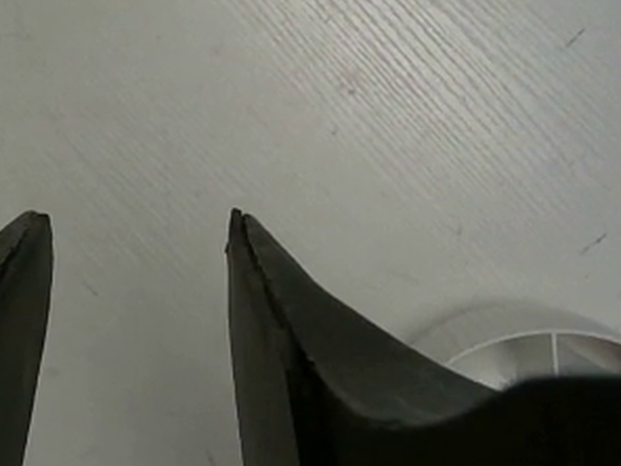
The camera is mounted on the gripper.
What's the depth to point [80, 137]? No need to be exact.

45 cm.

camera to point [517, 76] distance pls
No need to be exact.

44 cm.

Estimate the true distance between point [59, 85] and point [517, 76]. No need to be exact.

25 cm.

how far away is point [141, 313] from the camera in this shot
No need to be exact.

45 cm.

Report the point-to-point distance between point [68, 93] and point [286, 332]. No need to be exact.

38 cm.

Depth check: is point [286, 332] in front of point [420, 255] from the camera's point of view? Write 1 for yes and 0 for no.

1

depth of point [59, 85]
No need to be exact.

44 cm.

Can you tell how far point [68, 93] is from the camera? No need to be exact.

44 cm.

